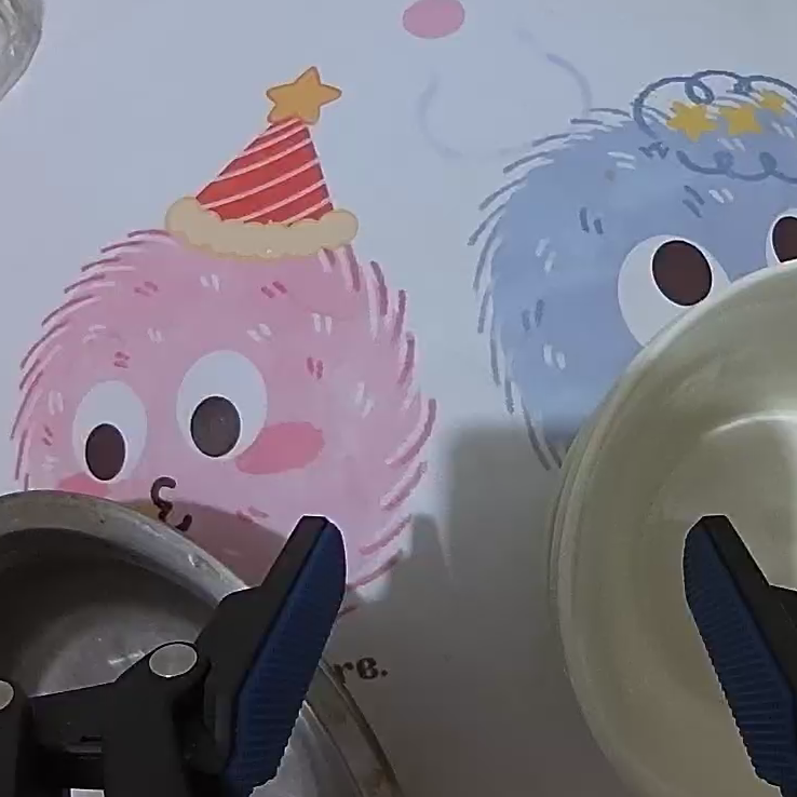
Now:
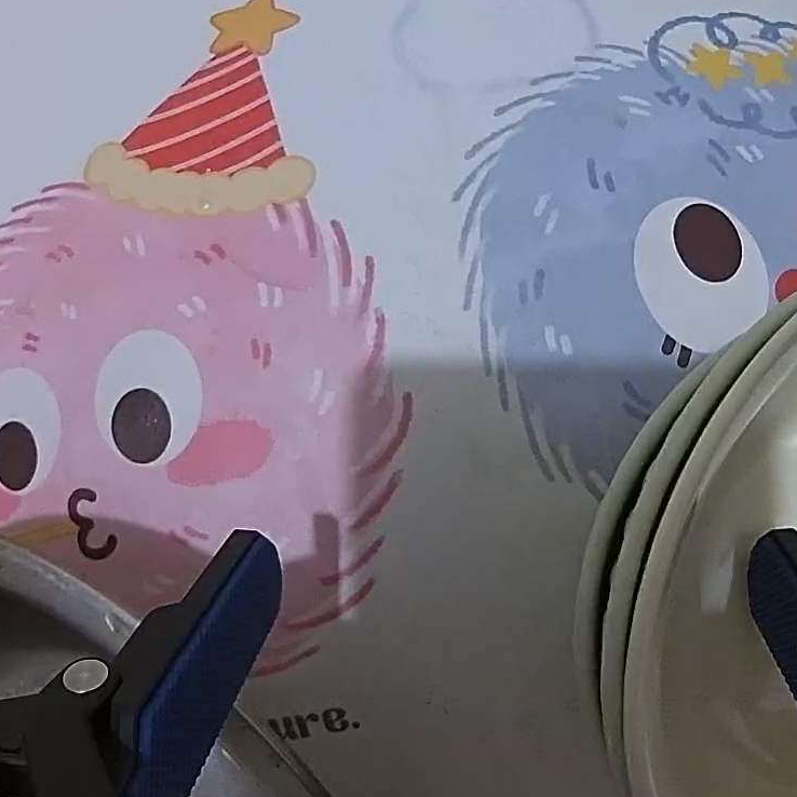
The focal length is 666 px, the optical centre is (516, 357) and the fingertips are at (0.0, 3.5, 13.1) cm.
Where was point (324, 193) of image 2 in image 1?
[364, 240]
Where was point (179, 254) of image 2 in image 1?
[248, 289]
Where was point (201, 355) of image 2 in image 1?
[266, 371]
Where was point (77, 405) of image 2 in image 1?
[161, 410]
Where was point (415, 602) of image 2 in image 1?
[437, 569]
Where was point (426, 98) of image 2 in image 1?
[445, 160]
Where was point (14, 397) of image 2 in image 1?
[106, 404]
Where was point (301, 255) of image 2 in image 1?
[347, 290]
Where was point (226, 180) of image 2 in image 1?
[285, 229]
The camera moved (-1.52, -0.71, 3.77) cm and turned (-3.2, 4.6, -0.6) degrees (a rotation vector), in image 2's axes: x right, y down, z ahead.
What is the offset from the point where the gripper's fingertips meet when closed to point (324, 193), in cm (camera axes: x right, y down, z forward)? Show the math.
Same point in image 1: (364, 240)
Lens distortion: too large to triangulate
Depth ≈ 16.8 cm
Right of the camera ≈ -5.1 cm
Down from the camera ≈ -4.4 cm
Offset = (right, down, depth) - fingertips = (-5.1, -4.4, 16.8) - (0.0, 3.5, 13.1) = (-5.1, -7.9, 3.7) cm
Between the fingers? no
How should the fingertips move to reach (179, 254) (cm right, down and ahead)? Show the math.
Same point in image 1: (248, 289)
Lens distortion: too large to triangulate
Depth ≈ 16.1 cm
Right of the camera ≈ -9.0 cm
Down from the camera ≈ -2.8 cm
Offset = (right, down, depth) - fingertips = (-9.0, -2.8, 16.1) - (0.0, 3.5, 13.1) = (-9.0, -6.3, 3.0) cm
Between the fingers? no
